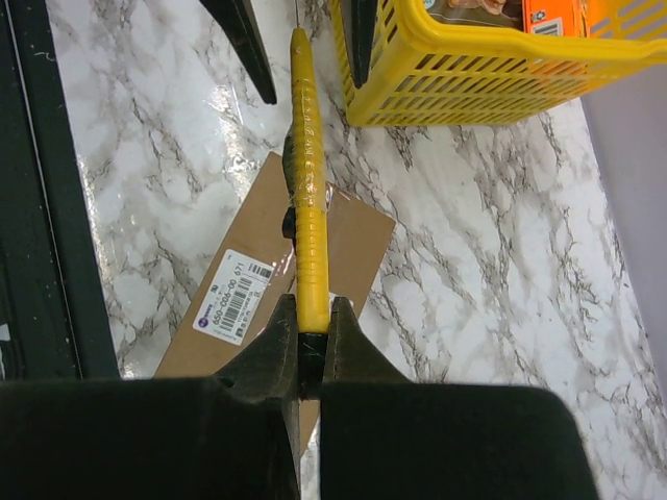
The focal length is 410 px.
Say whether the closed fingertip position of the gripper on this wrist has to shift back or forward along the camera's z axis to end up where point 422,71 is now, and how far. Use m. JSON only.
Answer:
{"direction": "forward", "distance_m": 0.210}

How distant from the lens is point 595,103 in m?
0.627

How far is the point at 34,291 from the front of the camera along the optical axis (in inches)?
15.85

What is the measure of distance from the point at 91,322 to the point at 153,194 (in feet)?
0.484

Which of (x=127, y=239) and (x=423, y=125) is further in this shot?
(x=423, y=125)

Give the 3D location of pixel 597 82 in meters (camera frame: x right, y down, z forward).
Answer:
(0.279, -0.181, 0.432)

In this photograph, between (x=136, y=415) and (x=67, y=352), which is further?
(x=67, y=352)

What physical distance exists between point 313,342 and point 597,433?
25.25 inches

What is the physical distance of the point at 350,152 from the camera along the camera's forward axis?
20.27 inches

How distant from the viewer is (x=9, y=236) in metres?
0.402

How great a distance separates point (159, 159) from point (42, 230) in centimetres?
13.7

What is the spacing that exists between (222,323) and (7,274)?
231mm

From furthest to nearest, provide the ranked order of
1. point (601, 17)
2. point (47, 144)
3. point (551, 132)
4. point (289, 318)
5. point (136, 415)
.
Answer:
point (551, 132), point (601, 17), point (47, 144), point (289, 318), point (136, 415)

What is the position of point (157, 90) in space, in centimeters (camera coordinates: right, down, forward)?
(-20.1, -18.3, 45.8)

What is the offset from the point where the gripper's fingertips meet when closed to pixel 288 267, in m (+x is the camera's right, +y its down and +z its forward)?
(-0.038, -0.006, 0.229)

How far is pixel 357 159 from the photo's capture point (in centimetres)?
51.6

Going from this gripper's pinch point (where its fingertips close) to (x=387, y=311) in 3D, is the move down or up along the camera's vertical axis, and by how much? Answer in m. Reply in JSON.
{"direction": "down", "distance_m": 0.054}

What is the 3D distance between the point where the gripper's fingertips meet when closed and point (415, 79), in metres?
0.300

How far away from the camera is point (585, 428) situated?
565 millimetres

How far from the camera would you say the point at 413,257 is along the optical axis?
52.2cm

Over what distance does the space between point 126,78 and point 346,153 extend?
10.36 inches

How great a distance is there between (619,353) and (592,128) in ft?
1.140

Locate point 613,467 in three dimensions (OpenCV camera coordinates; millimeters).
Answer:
(391, 303, 570)

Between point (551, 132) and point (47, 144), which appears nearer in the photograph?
point (47, 144)

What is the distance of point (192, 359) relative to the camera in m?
0.347

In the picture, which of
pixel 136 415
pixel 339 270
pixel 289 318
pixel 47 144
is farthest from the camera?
pixel 47 144

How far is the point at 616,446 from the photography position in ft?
1.892
